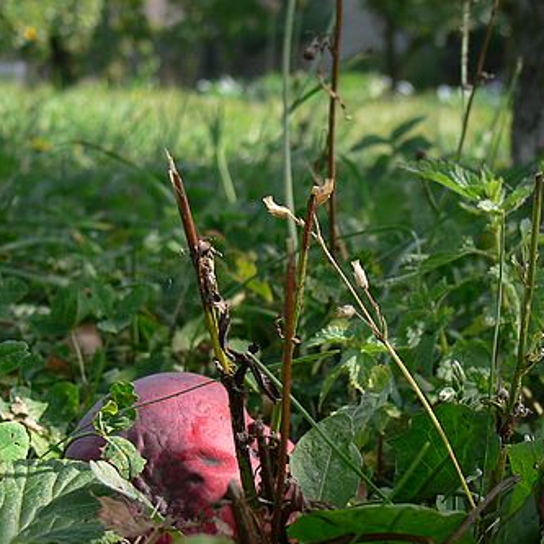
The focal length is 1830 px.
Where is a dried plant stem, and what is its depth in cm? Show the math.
Pixel: (214, 325)
Endpoints: (169, 156), (254, 502)
Size in pixels = √((254 − 169)² + (502 − 156)²) = 356 px
Real size ≈ 8.0 cm
Depth = focal length × real size / size in pixels = 1830 × 8.0 / 356 = 41.1 cm
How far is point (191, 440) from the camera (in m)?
0.470
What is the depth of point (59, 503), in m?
0.432
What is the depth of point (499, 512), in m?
0.457
